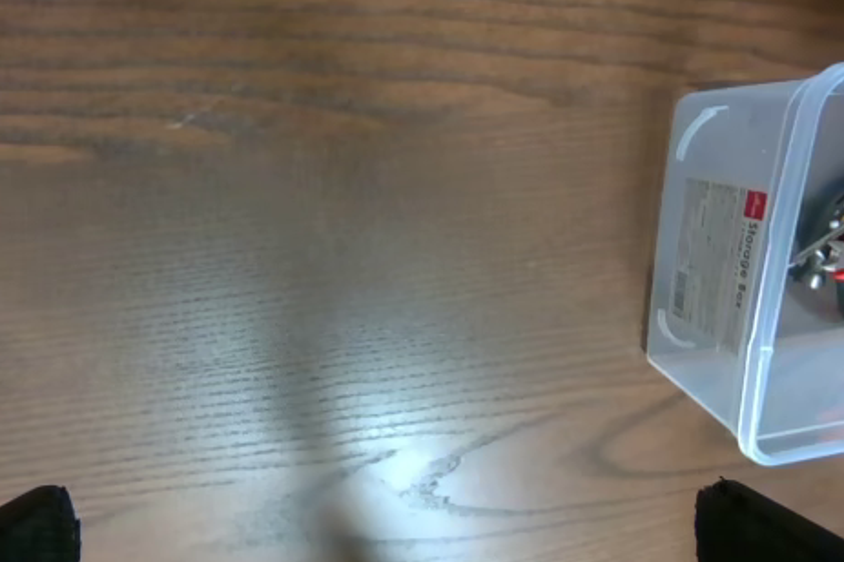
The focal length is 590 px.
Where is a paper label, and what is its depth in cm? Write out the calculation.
Position in the image: (724, 212)
Endpoints: (707, 334), (728, 184)
Apparent size = √((728 − 707)² + (334 − 184)²) = 151 px
Real size ≈ 7.6 cm
Depth = focal length × real size ÷ apparent size = 590 × 7.6 ÷ 151 = 29.7 cm
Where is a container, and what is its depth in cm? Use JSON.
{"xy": [821, 389], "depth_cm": 42.1}
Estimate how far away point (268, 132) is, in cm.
27.8
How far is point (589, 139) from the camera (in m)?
0.318
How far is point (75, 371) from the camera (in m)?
0.290
